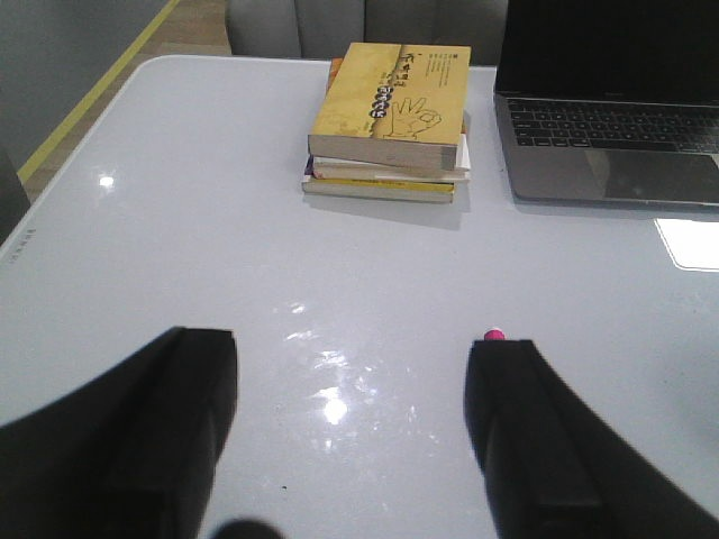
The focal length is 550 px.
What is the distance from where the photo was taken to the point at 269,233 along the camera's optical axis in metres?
0.523

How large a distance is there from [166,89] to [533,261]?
51.0 centimetres

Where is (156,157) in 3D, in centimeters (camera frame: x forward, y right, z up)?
(60.8, -22.4, 9.5)

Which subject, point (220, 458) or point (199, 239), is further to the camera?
point (199, 239)

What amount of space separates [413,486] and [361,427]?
0.171ft

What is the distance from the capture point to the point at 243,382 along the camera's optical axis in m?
0.405

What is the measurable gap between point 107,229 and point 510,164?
16.20 inches

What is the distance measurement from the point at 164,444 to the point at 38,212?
21.37 inches

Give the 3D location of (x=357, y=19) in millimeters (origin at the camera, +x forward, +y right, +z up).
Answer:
(1005, -5, 409)

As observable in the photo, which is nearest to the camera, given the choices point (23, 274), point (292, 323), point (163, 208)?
point (292, 323)

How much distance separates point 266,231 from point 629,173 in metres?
0.379

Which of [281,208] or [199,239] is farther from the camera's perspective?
[281,208]

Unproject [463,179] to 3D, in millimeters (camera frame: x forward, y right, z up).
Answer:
(547, 102, 65)

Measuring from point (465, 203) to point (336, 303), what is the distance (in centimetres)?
18.4

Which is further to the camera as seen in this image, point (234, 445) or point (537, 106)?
point (537, 106)

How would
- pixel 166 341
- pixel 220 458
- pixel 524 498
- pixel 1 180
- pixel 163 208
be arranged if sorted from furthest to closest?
pixel 1 180 → pixel 163 208 → pixel 220 458 → pixel 166 341 → pixel 524 498

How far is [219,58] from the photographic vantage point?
0.781 m

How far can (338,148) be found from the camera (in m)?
0.537

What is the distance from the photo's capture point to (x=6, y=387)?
39.9 centimetres

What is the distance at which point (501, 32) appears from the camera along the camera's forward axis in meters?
0.907

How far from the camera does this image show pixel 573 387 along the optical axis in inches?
15.91

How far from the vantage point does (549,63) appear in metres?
0.675

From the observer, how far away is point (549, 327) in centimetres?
44.4
